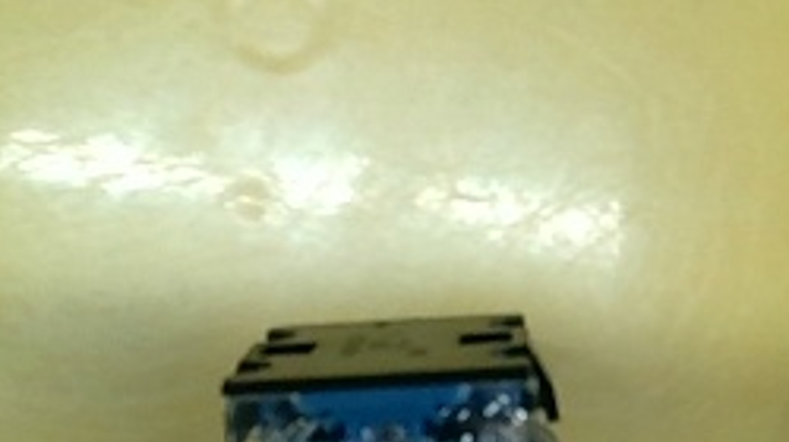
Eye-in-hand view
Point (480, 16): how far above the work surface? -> About 0.0cm.
